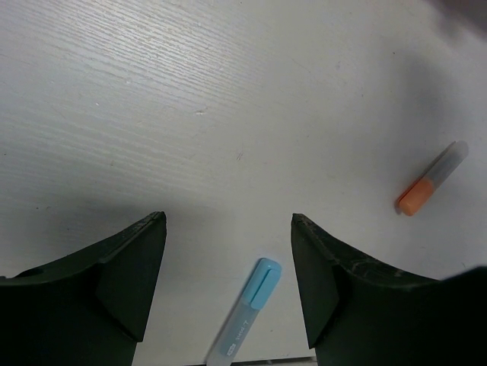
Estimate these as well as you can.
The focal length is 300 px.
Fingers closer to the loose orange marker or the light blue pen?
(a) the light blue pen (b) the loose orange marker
a
